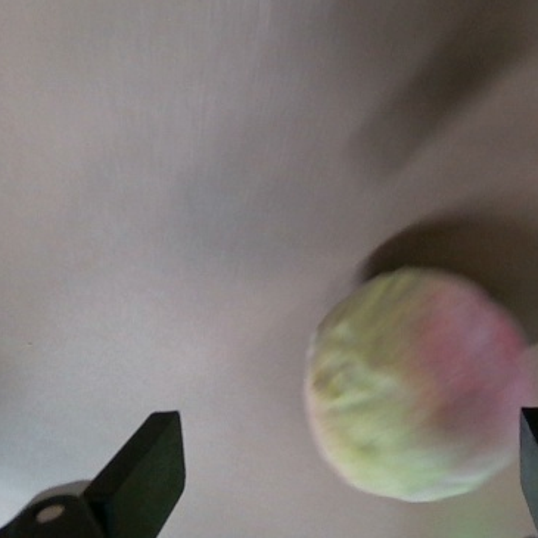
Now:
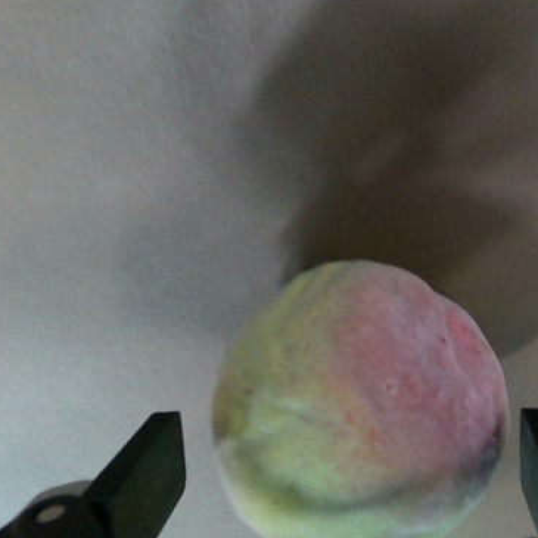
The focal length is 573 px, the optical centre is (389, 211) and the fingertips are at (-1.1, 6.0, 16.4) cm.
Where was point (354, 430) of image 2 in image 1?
[425, 405]
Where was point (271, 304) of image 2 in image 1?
[364, 296]
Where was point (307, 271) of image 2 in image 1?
[391, 272]
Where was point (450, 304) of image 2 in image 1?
[501, 311]
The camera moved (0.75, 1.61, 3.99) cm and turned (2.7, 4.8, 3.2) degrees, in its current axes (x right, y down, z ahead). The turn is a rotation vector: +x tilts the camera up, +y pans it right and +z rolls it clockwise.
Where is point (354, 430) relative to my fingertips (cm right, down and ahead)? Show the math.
In image 1: (425, 405)
Lens distortion: small
With the camera's turn undone = (425, 405) rotated by (-2.7, -4.8, -3.2) degrees = (389, 434)
Disparity in x = 389 - 354 = 35 px
Pixels from centre = 389 - 389 = 0 px
Depth = (focal length * move right - pixels from centre * move ahead) / disparity = (573 * 0.75 - 0 * 3.99) / 35 = (429.75 - 0) / 35 = 429.75 / 35 = 12.3 cm
Right of the camera = (x - centre x) * depth / focal length = (354 - 389) * 12.3 / 573 = -0.8 cm
Down from the camera = (y - centre y) * depth / focal length = (430 - 211) * 12.3 / 573 = 4.7 cm
From the fingertips = (right, down, depth) - fingertips = (-0.8, 4.7, 12.3) - (-1.1, 6.0, 16.4) = (0.3, -1.3, -4.1) cm
Is that point where the fingertips would close? maybe
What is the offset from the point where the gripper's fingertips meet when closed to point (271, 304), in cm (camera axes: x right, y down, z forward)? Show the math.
In image 1: (364, 296)
Lens distortion: small
With the camera's turn undone = (364, 296) rotated by (-2.7, -4.8, -3.2) degrees = (321, 327)
Disparity in x = 321 - 271 = 50 px
Pixels from centre = 321 - 389 = -68 px
Depth = (focal length * move right - pixels from centre * move ahead) / disparity = (573 * 0.75 - (-68) * 3.99) / 50 = (429.75 - (-271.32)) / 50 = 701.07 / 50 = 14.0 cm
Right of the camera = (x - centre x) * depth / focal length = (271 - 389) * 14.0 / 573 = -2.9 cm
Down from the camera = (y - centre y) * depth / focal length = (304 - 211) * 14.0 / 573 = 2.3 cm
From the fingertips = (right, down, depth) - fingertips = (-2.9, 2.3, 14.0) - (-1.1, 6.0, 16.4) = (-1.8, -3.7, -2.4) cm
Is that point where the fingertips would close? no
